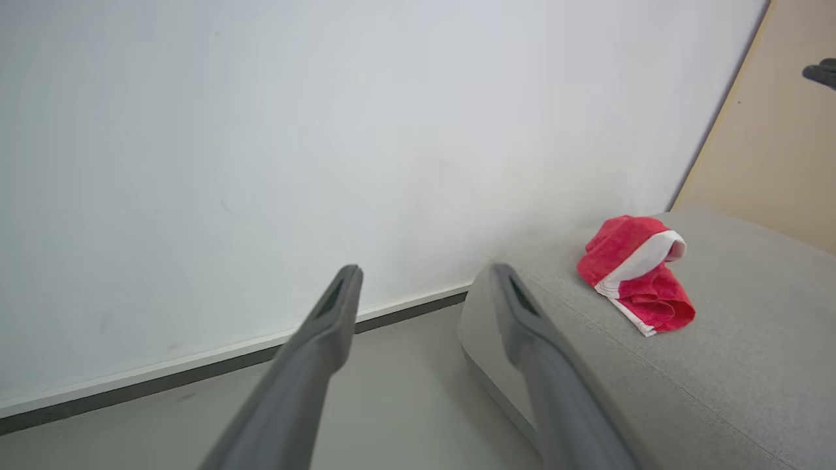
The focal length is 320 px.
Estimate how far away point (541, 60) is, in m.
0.712
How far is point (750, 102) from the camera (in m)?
1.107
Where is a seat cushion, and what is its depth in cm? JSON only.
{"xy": [721, 386], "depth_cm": 37.0}
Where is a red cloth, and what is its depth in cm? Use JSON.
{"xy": [631, 249], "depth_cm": 45.8}
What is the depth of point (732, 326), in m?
0.440
